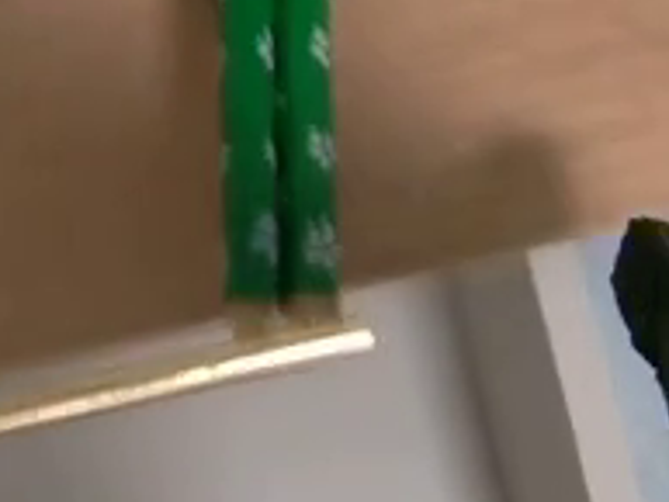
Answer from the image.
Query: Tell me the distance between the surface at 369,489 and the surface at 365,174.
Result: Looks like 42.7 centimeters.
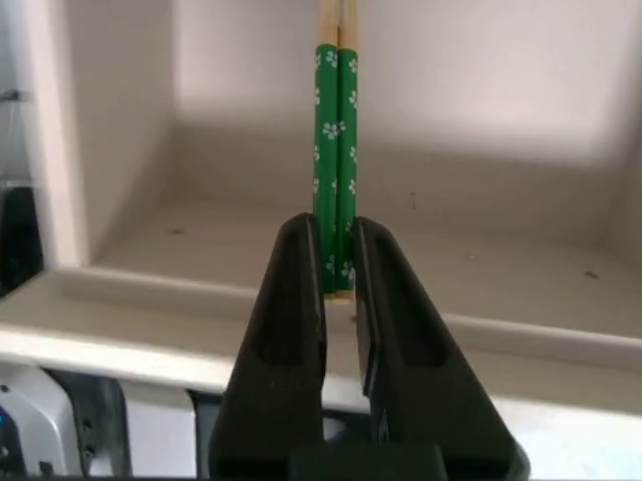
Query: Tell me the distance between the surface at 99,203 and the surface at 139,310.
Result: Looks like 7.3 centimeters.
